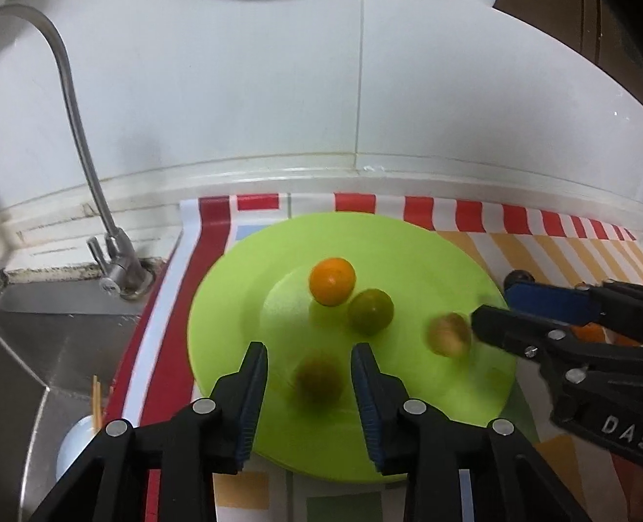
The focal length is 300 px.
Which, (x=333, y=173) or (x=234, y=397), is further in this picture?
(x=333, y=173)

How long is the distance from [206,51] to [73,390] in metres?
0.303

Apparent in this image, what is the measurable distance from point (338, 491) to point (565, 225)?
0.422m

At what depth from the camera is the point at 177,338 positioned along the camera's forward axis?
18.5 cm

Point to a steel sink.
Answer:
[19, 358]

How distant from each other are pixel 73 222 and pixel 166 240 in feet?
0.473

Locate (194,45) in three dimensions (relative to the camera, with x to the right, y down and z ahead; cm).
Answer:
(-10.8, -19.0, 19.4)

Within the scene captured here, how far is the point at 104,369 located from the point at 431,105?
37.2cm

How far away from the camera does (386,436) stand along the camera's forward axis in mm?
70

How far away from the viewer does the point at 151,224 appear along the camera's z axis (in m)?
0.285

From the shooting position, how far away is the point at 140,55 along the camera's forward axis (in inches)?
7.38

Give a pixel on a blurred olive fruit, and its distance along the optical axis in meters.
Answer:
[317, 378], 0.149 meters

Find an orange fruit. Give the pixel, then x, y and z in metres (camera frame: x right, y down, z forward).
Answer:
(332, 280), at (0.007, 0.013, 0.193)

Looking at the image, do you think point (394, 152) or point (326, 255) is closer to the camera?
point (326, 255)

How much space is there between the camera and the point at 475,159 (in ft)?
0.963

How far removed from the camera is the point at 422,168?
296mm

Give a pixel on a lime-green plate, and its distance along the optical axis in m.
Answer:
(410, 246), 0.244 m

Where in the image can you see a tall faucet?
(68, 90)

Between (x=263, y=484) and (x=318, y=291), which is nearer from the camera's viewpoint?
(x=263, y=484)

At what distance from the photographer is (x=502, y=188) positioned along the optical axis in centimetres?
30.1

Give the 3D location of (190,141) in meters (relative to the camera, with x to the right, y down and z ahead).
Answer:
(-0.125, -0.117, 0.255)

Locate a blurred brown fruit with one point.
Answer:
(449, 334)

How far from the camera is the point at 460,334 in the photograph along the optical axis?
6.63 inches
